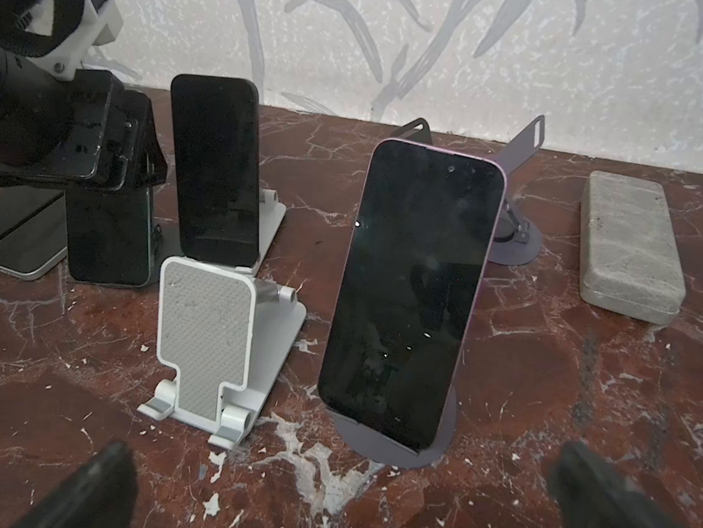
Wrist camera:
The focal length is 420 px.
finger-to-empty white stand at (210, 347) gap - 17.8 centimetres
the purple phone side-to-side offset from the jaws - right by 3.5 centimetres
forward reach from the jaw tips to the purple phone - 11.7 centimetres
